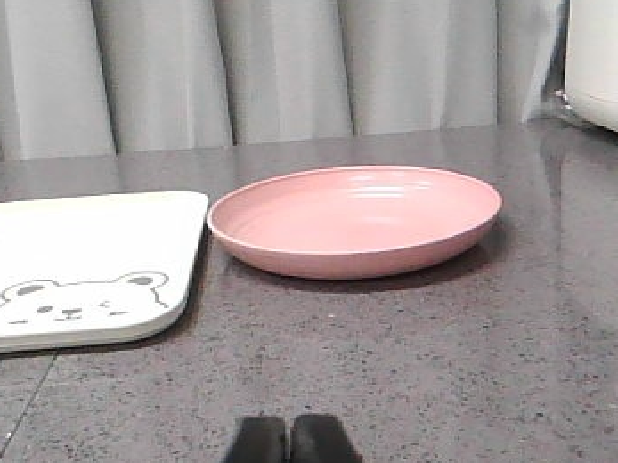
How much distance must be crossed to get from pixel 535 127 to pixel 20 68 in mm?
536

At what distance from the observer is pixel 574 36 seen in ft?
2.814

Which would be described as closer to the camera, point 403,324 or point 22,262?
point 403,324

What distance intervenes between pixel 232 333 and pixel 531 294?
0.172 meters

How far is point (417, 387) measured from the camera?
1.358ft

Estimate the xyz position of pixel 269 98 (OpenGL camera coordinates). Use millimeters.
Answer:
(-42, 143, -959)

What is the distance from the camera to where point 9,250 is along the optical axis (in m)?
0.636

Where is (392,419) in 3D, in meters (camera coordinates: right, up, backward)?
(0.037, -0.083, -0.388)

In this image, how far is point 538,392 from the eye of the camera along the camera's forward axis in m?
0.404

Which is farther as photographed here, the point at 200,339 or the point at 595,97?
the point at 595,97

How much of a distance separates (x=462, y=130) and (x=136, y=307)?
523mm

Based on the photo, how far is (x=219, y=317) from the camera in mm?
504

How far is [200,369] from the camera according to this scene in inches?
17.55

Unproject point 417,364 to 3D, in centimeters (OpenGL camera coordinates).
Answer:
(5.4, -6.6, -43.7)

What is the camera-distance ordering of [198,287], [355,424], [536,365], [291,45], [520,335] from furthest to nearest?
[291,45] → [198,287] → [520,335] → [536,365] → [355,424]

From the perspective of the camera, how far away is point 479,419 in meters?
0.384

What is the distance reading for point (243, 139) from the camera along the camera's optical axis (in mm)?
964

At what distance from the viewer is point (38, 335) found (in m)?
0.468

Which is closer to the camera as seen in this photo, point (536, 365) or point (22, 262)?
point (536, 365)

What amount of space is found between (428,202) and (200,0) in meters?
0.384

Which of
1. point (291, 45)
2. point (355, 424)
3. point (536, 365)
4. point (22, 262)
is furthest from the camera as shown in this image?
point (291, 45)

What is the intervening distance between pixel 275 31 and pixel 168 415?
608 mm

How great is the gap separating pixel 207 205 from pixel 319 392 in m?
0.296
